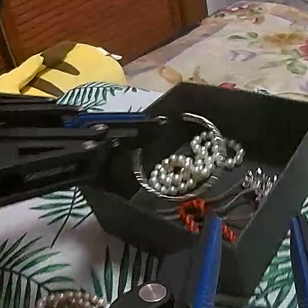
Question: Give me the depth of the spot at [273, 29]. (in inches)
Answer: The depth is 45.9 in.

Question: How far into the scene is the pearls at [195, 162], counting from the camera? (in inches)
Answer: About 10.8 in from the camera.

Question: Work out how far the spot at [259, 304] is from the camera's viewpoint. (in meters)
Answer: I'd say 0.183 m.

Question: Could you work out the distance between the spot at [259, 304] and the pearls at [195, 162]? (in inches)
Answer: roughly 4.9 in

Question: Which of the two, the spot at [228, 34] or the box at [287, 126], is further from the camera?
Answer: The spot at [228, 34] is more distant.

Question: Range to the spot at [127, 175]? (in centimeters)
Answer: It's roughly 27.0 cm from the lens.

